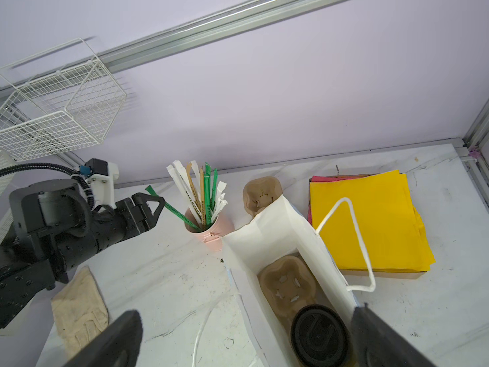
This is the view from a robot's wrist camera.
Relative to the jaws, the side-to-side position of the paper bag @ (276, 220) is 0.06 meters to the right.
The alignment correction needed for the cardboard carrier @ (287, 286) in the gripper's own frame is 0.10 meters to the right and 0.31 meters down.
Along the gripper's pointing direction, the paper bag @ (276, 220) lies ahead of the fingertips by 0.24 meters.
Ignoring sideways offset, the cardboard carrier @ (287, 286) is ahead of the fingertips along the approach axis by 0.30 meters.
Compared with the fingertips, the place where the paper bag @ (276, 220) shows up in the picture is higher.
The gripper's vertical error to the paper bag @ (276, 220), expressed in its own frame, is 0.11 meters down.
